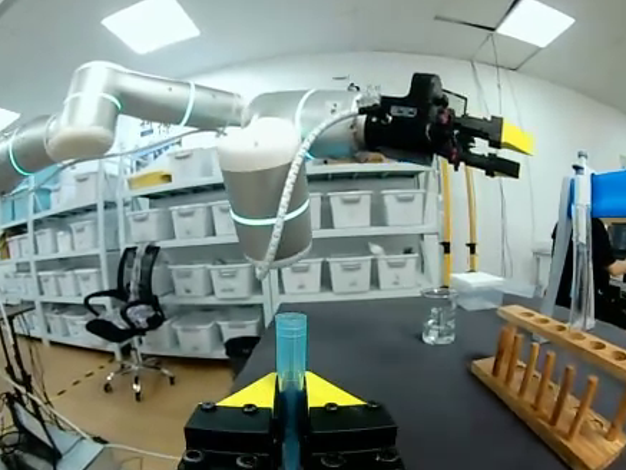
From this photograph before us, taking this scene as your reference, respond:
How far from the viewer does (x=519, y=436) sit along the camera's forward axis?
18.2cm

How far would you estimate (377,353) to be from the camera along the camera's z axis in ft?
1.429

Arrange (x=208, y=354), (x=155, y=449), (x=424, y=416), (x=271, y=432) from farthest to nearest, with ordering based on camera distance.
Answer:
(x=208, y=354)
(x=155, y=449)
(x=424, y=416)
(x=271, y=432)

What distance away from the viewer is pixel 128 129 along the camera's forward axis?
254.9cm

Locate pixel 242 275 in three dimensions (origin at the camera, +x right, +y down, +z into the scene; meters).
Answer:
(-0.455, 0.261, 1.913)

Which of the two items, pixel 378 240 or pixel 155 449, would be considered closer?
pixel 155 449

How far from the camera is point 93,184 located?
202.3cm

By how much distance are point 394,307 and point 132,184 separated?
2235 mm

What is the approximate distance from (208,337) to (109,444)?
1.071m

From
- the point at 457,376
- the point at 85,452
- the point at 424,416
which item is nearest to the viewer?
the point at 424,416

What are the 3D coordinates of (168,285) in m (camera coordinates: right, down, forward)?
(-1.090, 0.368, 2.075)

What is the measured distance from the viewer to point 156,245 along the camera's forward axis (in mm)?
1761

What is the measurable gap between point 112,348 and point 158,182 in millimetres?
1457

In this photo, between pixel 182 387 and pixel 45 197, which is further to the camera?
pixel 45 197

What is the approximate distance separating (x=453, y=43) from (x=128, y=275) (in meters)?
3.336

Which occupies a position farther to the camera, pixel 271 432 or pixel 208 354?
pixel 208 354

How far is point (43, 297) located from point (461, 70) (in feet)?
15.428

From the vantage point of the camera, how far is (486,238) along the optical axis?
2.360m

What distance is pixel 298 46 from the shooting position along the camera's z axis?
2354 millimetres

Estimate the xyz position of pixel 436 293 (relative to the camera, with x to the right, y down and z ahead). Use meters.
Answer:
(0.210, 0.094, 0.476)

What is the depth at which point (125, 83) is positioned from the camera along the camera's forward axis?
1.456 feet

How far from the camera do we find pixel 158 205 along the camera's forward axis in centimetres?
243.1

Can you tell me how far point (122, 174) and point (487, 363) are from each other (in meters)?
2.535
